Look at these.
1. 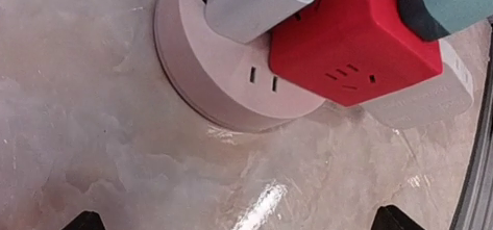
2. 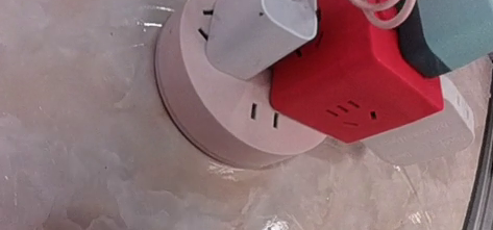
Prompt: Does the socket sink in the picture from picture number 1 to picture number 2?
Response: yes

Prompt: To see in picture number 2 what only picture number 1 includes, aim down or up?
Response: down

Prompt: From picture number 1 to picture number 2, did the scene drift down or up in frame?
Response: down

